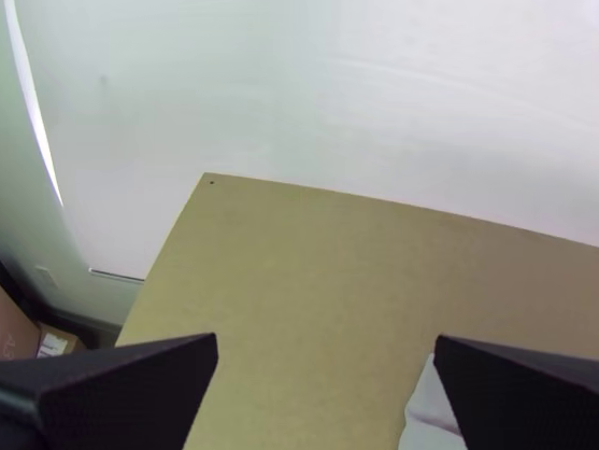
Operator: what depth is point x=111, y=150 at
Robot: around 25.2 inches
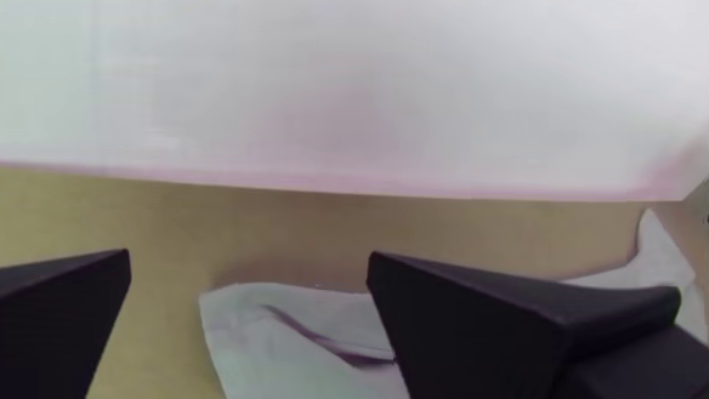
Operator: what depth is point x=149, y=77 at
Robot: around 7.1 inches
